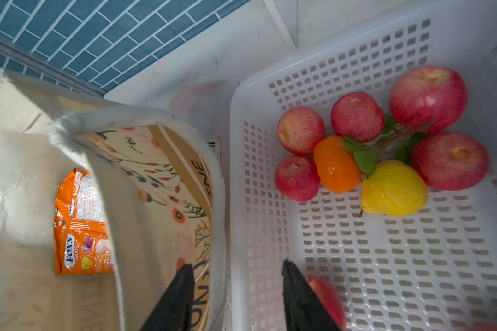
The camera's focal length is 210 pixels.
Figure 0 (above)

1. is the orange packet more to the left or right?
left
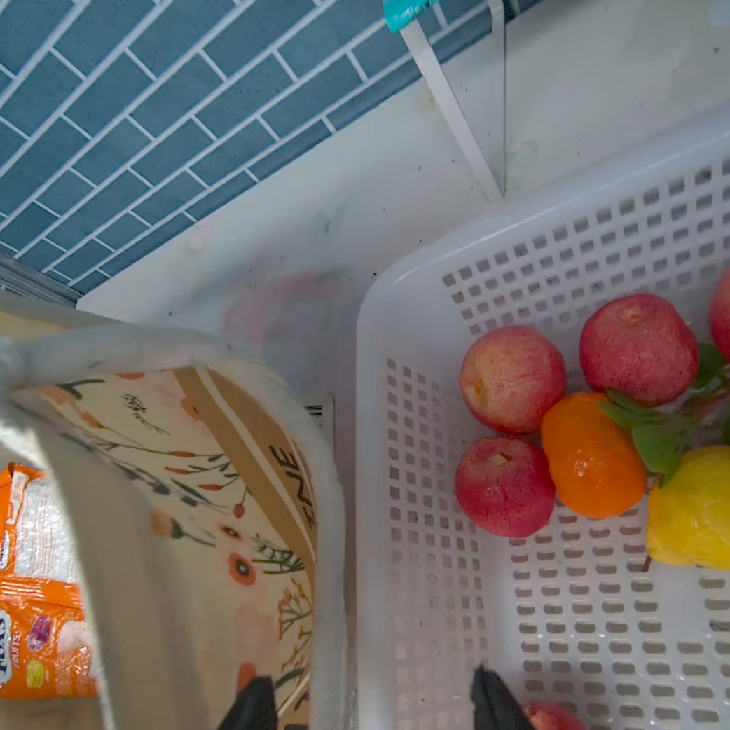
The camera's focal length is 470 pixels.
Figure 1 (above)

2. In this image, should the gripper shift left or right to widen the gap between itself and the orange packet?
right
